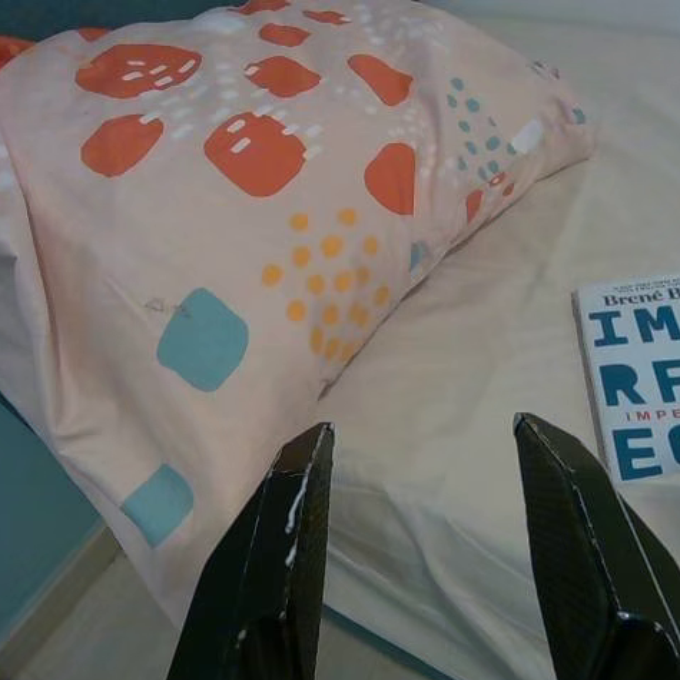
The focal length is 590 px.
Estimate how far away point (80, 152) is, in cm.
36.1
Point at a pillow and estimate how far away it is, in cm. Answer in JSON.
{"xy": [178, 215], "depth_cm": 35.1}
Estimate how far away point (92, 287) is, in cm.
33.7
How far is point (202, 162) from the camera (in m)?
0.372
